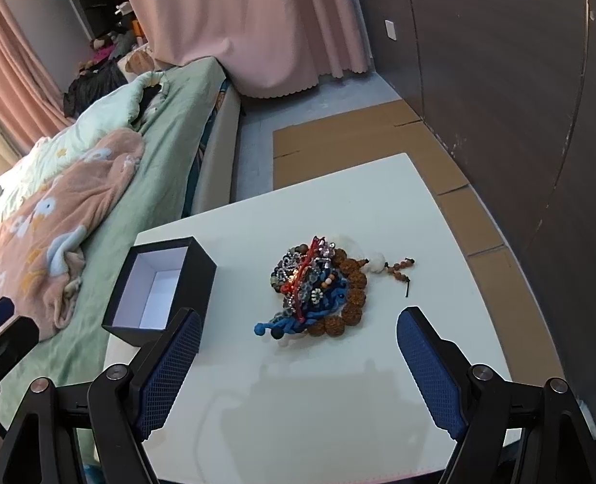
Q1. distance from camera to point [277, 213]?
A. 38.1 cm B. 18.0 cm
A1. A

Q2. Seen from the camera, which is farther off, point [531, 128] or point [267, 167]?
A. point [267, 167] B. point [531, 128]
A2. A

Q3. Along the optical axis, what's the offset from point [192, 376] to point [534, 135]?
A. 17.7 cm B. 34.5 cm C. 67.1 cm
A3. A

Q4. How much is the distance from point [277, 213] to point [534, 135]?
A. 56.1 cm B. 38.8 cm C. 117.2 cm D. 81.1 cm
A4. A

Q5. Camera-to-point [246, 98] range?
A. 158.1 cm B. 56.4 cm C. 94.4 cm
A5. A

